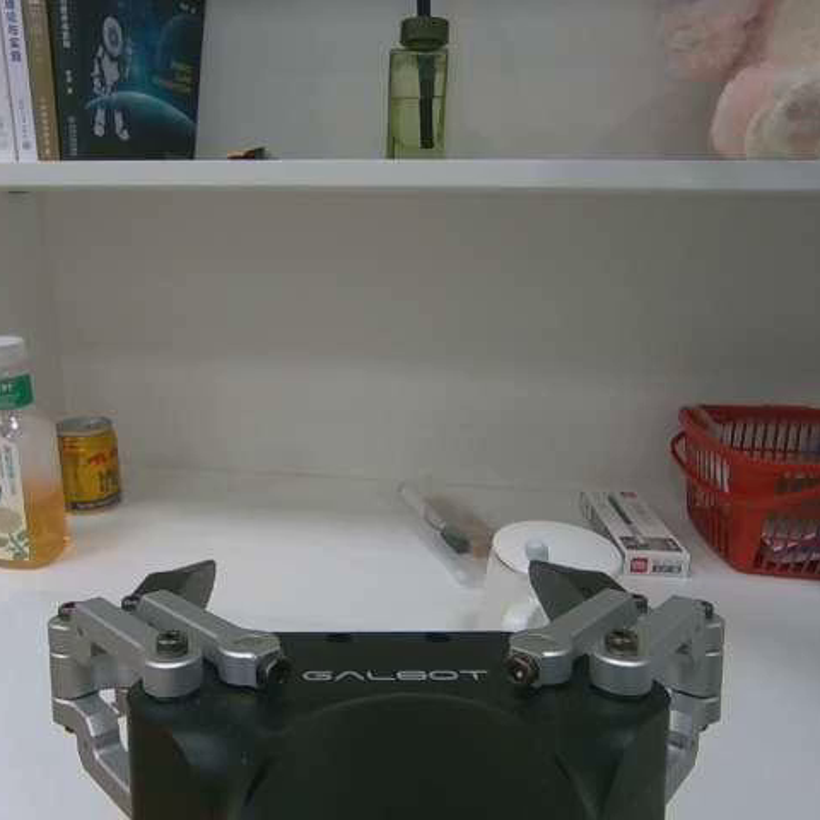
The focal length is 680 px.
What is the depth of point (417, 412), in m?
0.778
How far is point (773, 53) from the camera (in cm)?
51.2
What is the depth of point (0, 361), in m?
0.559
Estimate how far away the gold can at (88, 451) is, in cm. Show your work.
True size ≈ 9.7 cm
Endpoints: (85, 418), (95, 510)
Apparent size = √((95 − 85)² + (510 − 418)²) = 93 px
Depth = focal length × true size ÷ apparent size = 680 × 9.7 ÷ 93 = 70.9 cm
